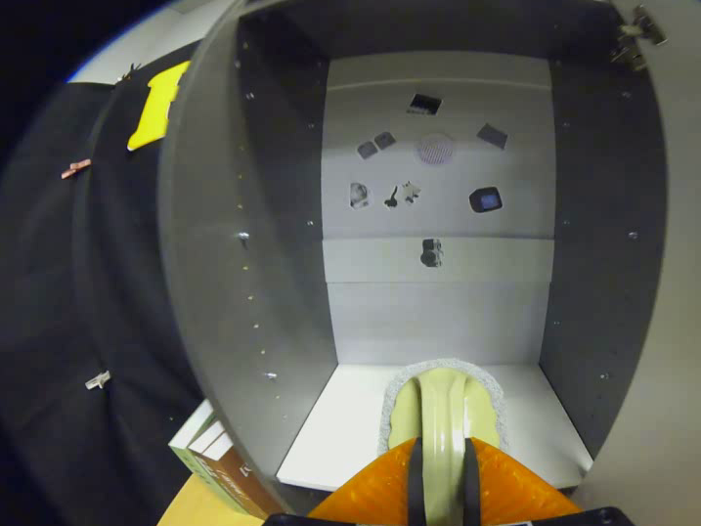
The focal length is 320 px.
1. 200 mm — is the grey cabinet seen at 437,316 closer than that to the camera?
no
2. Which is closest to the camera between the white cabinet floor seen at 329,434 and the surface at 605,122?
surface at 605,122
3. Estimate the camera's range to the surface at 327,301. (Unit: millimeters) No need to be exact. Digits only.
528
4. Is the surface at 501,343 at less than 1000 mm from the camera?
yes
5. Say the depth of the surface at 587,412. (Unit: millimeters) No need to be exact. Digits only.
246
